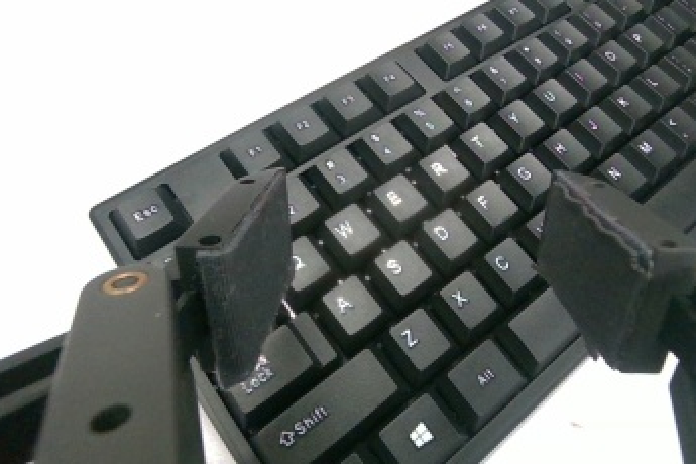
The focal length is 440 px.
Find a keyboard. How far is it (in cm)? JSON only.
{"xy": [646, 95], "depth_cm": 17.3}
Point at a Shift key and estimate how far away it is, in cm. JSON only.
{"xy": [305, 438], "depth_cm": 11.0}
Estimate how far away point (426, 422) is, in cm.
11.4
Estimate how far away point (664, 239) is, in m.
0.07
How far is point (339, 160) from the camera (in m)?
0.14
